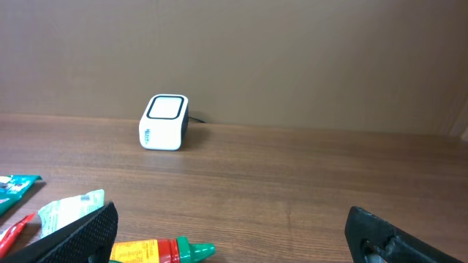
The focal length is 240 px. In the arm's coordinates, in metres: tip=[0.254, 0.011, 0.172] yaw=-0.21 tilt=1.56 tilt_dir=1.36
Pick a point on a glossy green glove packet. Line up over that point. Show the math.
Glossy green glove packet: pixel (15, 183)
Where the gripper would land: below the image
Error right in the image ≈ -0.335 m
Error up in the image ≈ 0.226 m
Image right, in the arm's axes = (cos(yaw), sin(yaw)) = (cos(-0.21), sin(-0.21)) = (0.978, -0.208)
Image up, in the arm's axes = (-sin(yaw), cos(yaw)) = (0.208, 0.978)
Move = error right × image right + error up × image up = -0.335 × (0.978, -0.208) + 0.226 × (0.208, 0.978) = (-0.281, 0.291) m
Goal = tip + move = (0.254, 0.011) + (-0.281, 0.291) = (-0.027, 0.302) m
Length of the move = √((-0.281)² + 0.291²) = 0.405 m
Already lined up (within 0.02 m)? 0.405 ≥ 0.02, so no
